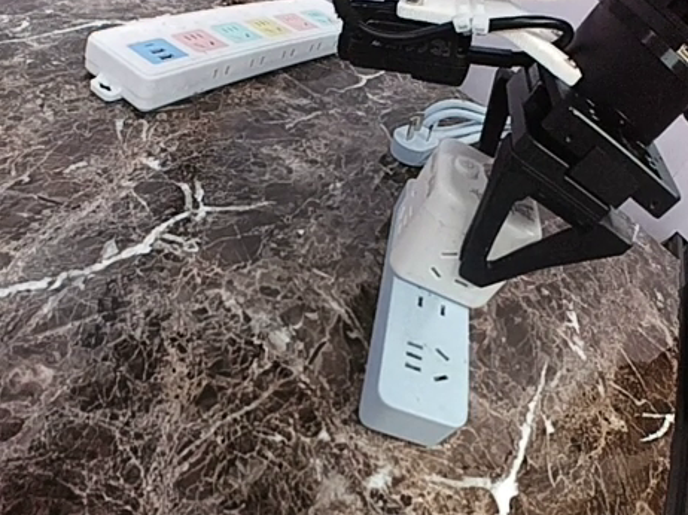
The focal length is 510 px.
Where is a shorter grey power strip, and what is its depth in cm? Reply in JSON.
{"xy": [419, 354], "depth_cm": 23.0}
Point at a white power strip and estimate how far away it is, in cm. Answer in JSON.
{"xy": [158, 61], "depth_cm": 30.2}
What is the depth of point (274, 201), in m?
0.302
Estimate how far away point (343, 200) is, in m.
0.328
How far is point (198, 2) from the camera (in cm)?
46.3
